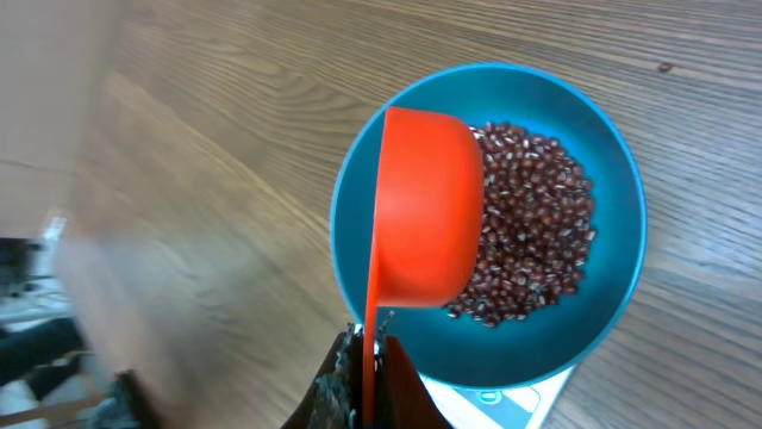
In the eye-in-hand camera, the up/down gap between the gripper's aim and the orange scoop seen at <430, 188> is 1.4 in up.
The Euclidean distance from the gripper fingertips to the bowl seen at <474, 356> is 5.6 in.
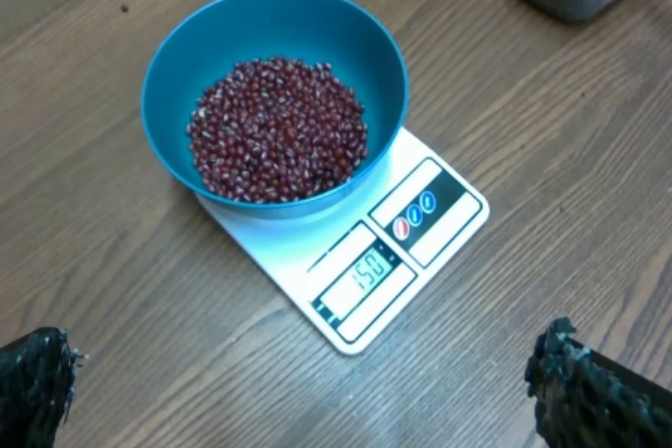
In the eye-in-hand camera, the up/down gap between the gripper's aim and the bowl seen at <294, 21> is 0.9 in up.
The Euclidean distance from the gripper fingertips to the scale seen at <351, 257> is 9.6 in.
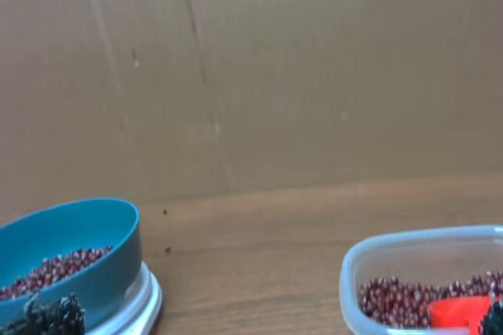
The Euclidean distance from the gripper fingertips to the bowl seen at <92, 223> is 15.8 in.
